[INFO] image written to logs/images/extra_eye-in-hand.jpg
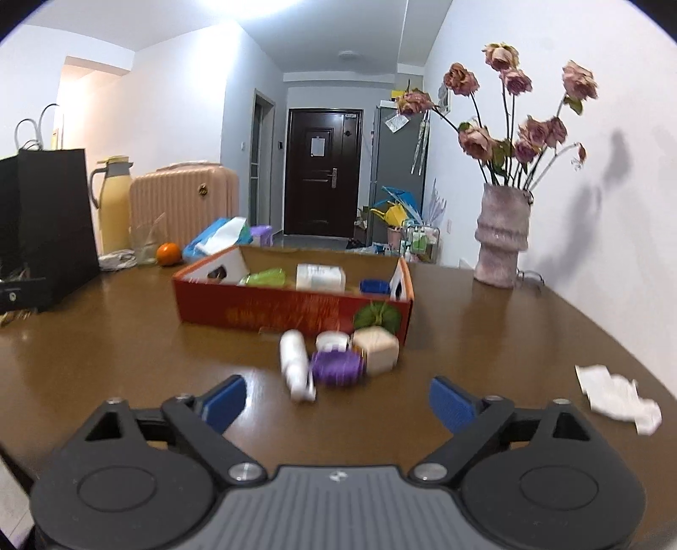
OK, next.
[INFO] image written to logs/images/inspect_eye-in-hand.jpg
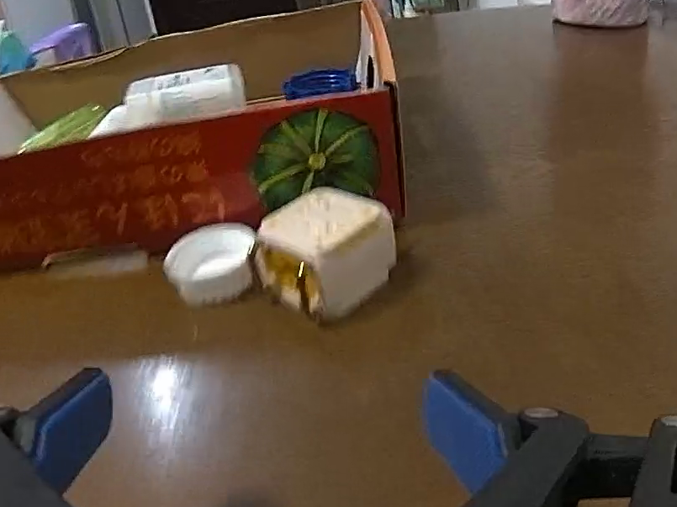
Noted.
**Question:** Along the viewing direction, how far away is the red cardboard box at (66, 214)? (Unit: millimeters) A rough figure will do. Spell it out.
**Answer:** three hundred four millimetres

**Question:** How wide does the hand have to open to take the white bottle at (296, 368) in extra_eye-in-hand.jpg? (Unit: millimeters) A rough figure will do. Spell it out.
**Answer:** thirty millimetres

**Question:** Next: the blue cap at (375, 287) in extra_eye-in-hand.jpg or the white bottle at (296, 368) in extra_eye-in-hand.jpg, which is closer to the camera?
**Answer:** the white bottle

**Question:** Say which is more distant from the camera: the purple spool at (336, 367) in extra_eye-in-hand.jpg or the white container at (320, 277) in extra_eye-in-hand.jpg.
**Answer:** the white container

